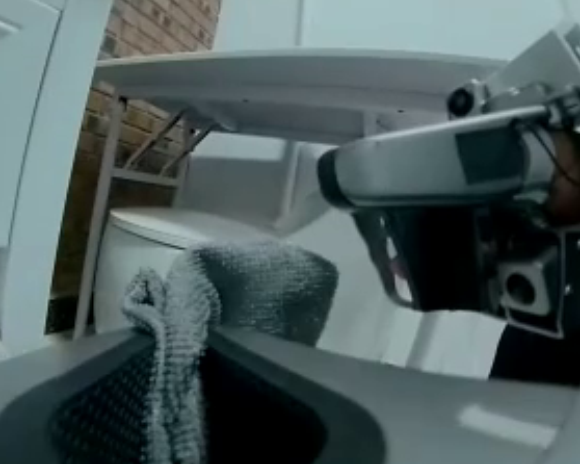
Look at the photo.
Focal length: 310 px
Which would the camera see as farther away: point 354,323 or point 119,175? point 119,175
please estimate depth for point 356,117 68.0 cm
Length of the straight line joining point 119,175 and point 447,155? 78.1 cm
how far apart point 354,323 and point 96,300 51.2 cm
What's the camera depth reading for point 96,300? 59.9 cm
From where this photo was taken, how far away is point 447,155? 11.8 cm
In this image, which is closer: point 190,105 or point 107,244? point 107,244
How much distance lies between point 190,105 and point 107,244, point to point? 39.0 cm
